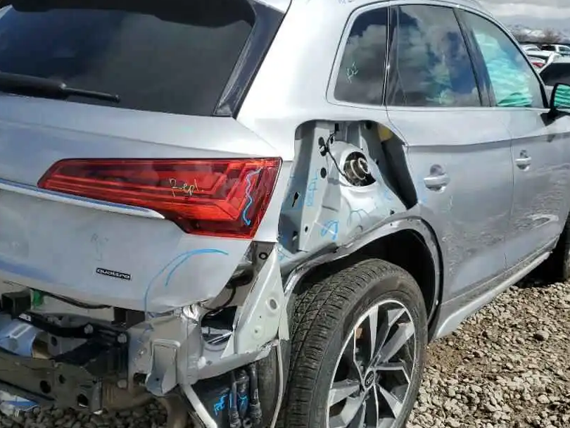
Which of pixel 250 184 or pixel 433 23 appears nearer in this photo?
pixel 250 184

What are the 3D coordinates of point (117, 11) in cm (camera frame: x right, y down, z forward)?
(-56, -68, 235)

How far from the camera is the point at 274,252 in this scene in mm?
2051

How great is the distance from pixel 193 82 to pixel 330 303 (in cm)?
86

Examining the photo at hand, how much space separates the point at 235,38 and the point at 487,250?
6.08 feet

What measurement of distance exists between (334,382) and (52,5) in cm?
171

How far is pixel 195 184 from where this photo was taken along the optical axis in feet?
6.28

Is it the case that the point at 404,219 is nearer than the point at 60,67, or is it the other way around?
the point at 60,67

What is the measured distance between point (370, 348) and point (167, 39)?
1.33 m

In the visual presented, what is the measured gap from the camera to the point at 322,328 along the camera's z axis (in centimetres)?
232

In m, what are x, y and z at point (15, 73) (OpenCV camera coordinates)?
(-0.89, -0.46, 2.30)

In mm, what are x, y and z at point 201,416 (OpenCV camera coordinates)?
(-243, 589, 2055)

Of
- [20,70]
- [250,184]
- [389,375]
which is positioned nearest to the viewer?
[250,184]

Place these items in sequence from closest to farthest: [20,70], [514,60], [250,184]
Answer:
[250,184] < [20,70] < [514,60]

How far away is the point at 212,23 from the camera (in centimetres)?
223

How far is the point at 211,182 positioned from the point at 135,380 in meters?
0.61

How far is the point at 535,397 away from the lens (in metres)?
3.52

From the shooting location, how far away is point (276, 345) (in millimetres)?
2155

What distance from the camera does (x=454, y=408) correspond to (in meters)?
3.34

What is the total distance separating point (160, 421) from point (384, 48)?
5.95ft

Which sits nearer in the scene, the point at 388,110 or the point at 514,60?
the point at 388,110

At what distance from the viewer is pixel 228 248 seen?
1.93m

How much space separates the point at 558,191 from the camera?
428 cm
